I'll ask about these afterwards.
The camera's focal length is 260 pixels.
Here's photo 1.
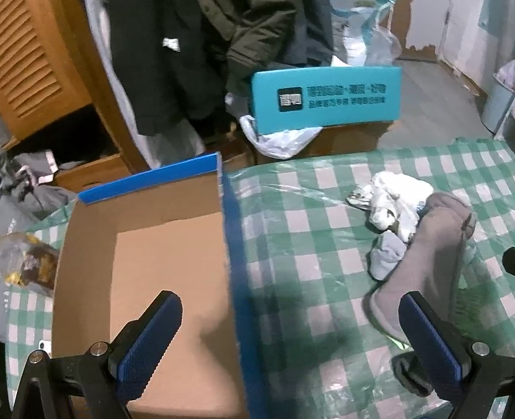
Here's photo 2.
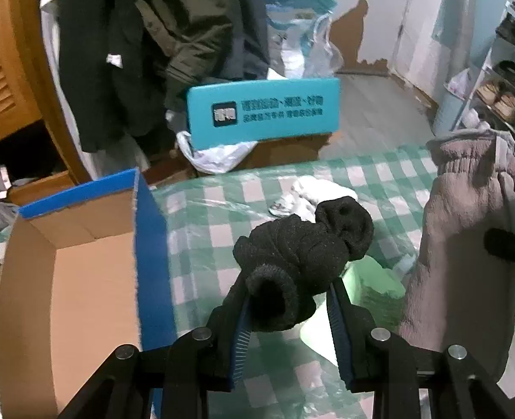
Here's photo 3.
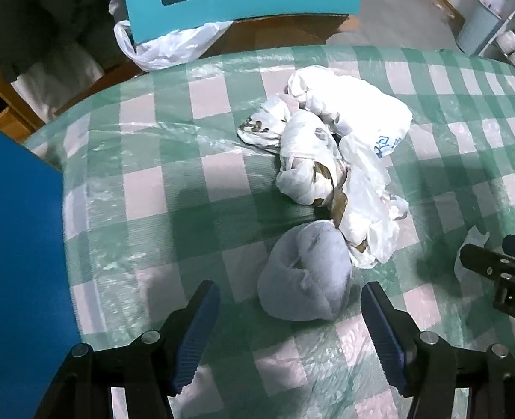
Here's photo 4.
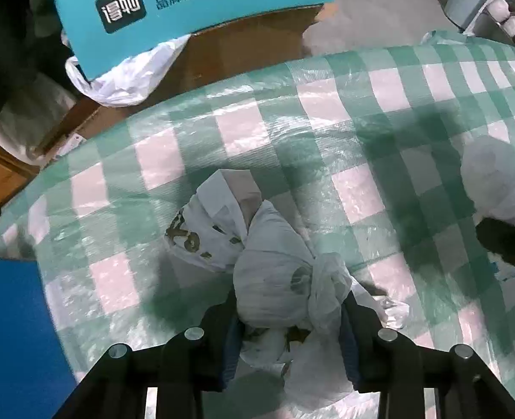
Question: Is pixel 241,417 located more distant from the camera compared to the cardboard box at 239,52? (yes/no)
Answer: No

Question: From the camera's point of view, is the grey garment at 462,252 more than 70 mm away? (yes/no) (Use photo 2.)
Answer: Yes

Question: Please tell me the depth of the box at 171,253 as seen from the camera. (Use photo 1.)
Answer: 363 mm

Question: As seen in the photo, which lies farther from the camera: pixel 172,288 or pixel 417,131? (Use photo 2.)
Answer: Pixel 417,131

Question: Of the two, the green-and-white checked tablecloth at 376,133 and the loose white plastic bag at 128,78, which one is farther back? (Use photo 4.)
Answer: The loose white plastic bag

